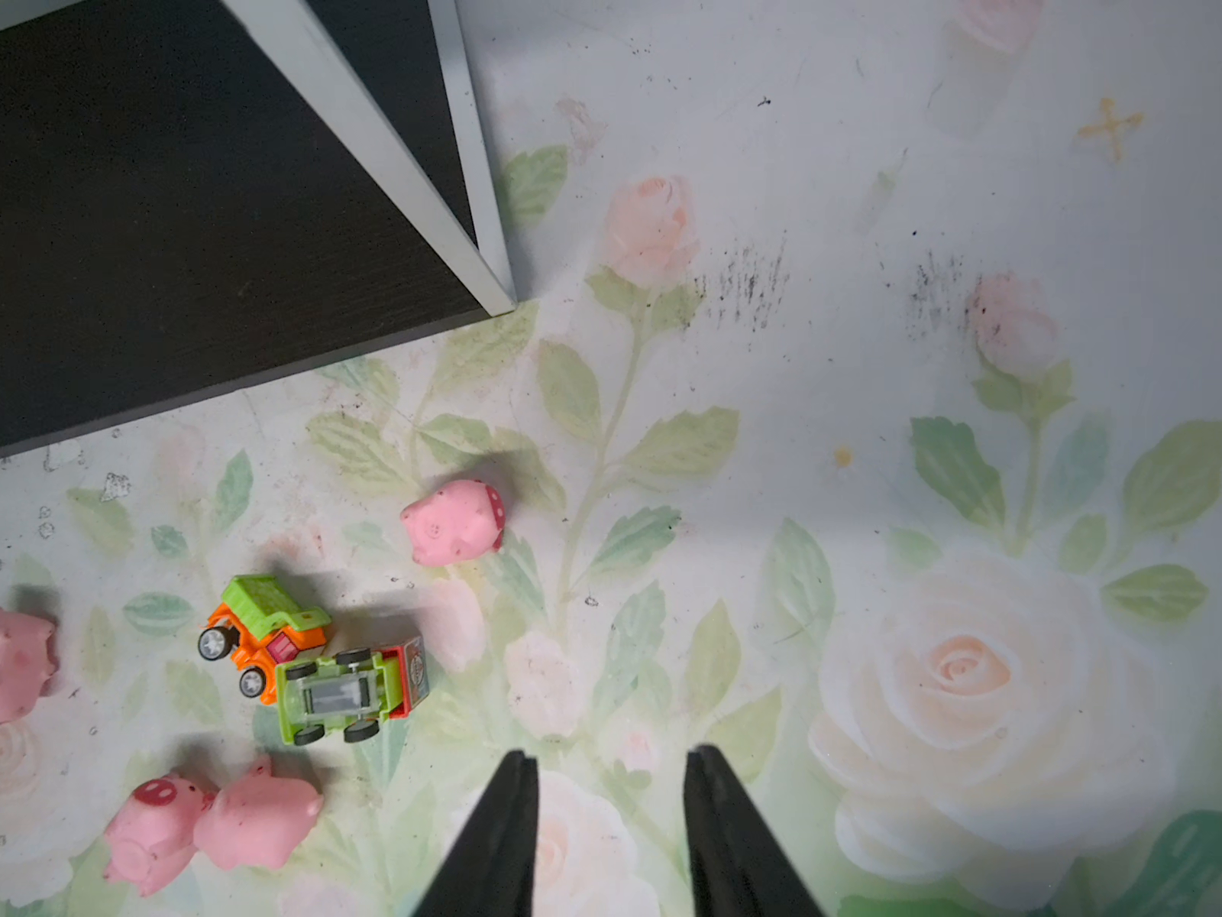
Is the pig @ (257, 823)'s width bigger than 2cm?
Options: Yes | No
Yes
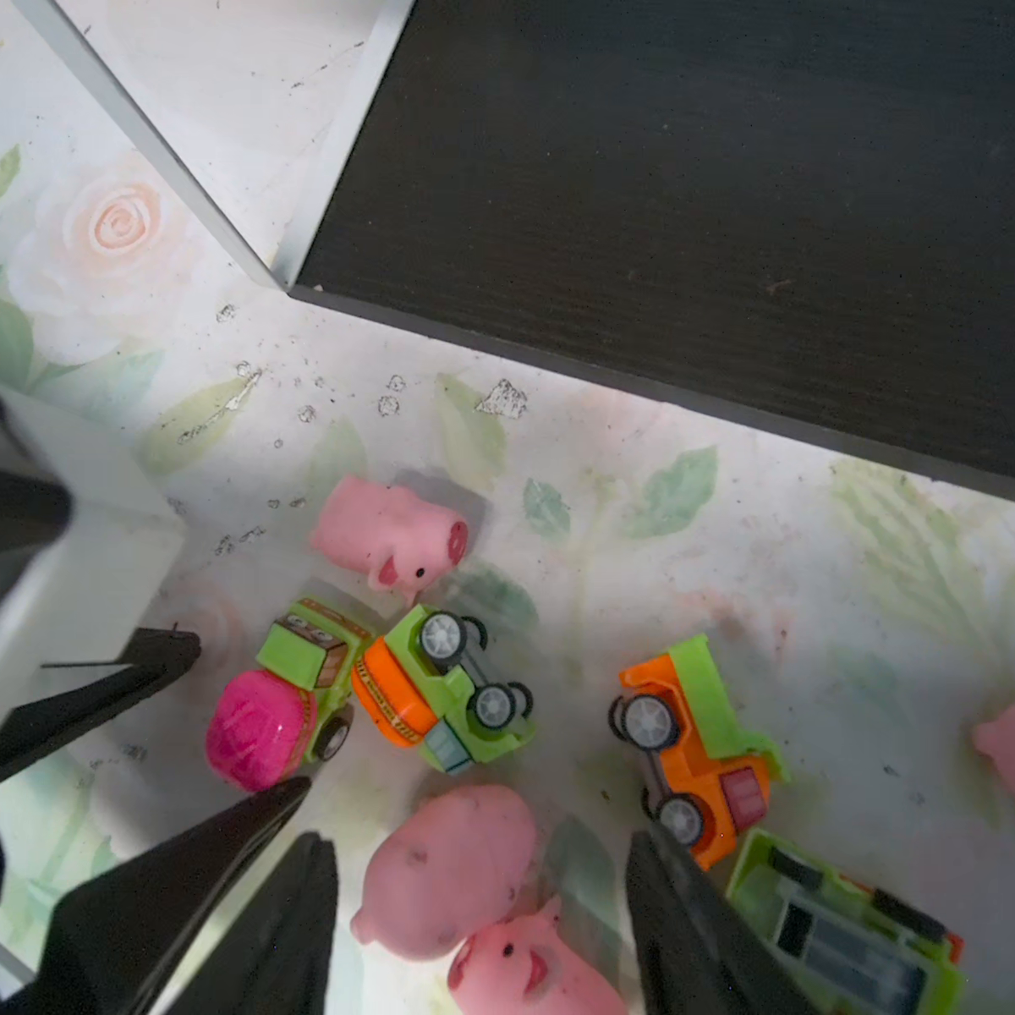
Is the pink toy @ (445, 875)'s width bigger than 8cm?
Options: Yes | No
No
